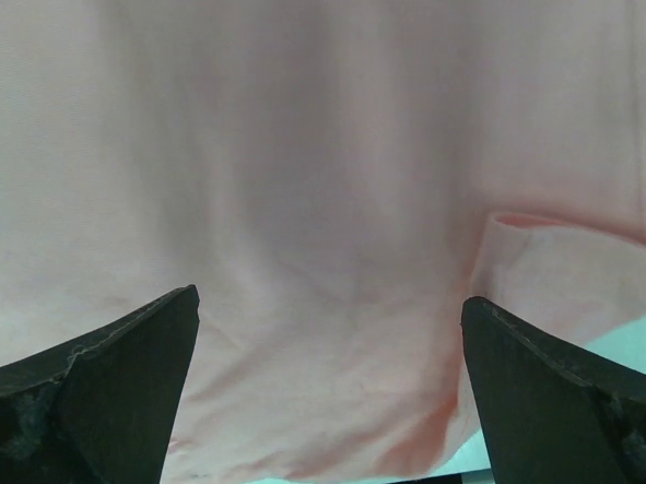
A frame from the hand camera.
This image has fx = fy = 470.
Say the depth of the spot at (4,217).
16.9 cm.
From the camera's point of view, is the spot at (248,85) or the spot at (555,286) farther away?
The spot at (555,286).
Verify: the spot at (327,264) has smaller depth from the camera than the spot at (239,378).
Yes.
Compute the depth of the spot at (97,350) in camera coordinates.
9.5 cm.
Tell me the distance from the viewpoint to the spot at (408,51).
13.0 cm.
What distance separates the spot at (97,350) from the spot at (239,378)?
10.8 cm.
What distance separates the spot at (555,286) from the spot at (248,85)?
12.1 cm.
